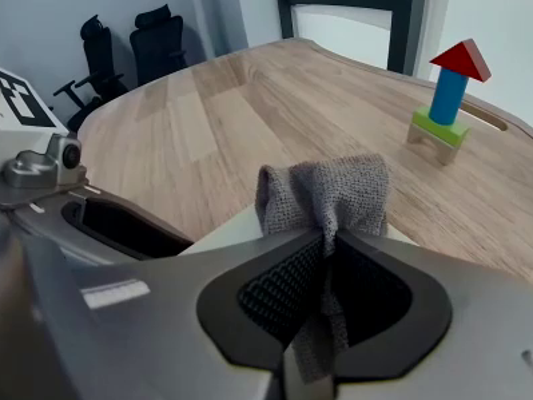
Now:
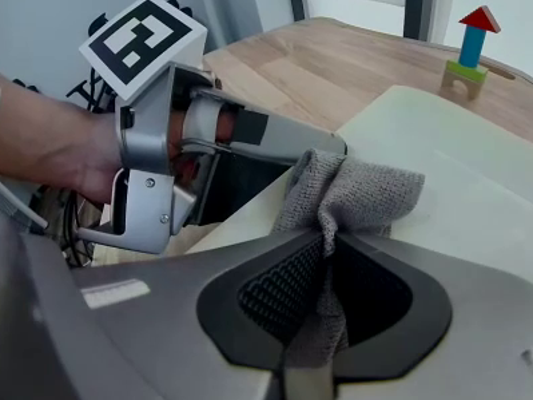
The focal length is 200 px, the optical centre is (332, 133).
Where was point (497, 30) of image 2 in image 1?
[485, 76]
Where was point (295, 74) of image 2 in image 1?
[238, 112]
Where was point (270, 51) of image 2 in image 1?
[229, 77]
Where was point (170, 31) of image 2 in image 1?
moved
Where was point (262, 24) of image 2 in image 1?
[248, 41]
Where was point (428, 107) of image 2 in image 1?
hidden
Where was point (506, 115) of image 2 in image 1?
[487, 192]
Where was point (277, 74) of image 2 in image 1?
[220, 110]
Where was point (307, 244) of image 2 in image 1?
on the gripper
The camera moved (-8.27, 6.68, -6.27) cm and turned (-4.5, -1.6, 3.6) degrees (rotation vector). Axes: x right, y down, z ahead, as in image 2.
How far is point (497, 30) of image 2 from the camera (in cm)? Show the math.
Same point in image 1: (485, 76)
Lens distortion: too large to triangulate
Estimated depth ≈ 21.2 cm
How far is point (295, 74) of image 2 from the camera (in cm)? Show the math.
Same point in image 1: (238, 112)
Lens distortion: too large to triangulate
Estimated depth ≈ 39.2 cm
